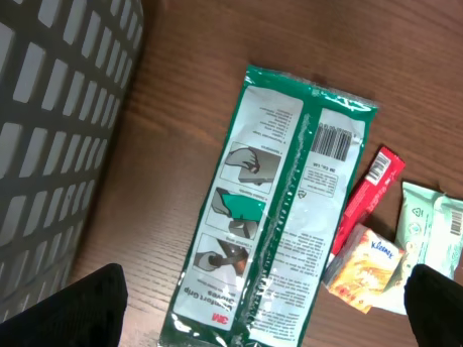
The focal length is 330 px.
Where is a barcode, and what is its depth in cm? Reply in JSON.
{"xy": [333, 140], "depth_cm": 32.8}
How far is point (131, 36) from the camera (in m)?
0.27
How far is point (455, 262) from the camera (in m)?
0.33
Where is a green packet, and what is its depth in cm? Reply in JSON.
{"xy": [243, 300], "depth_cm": 31.9}
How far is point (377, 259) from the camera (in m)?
0.32
